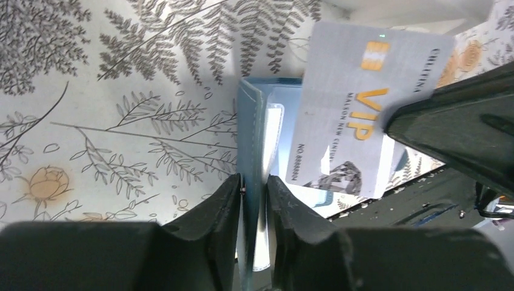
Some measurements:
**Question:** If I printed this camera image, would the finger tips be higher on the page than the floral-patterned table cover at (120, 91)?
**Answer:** no

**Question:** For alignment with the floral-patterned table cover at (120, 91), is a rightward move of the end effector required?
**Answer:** no

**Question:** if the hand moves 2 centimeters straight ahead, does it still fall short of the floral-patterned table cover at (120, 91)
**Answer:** yes

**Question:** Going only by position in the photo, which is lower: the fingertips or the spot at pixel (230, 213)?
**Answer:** the spot at pixel (230, 213)

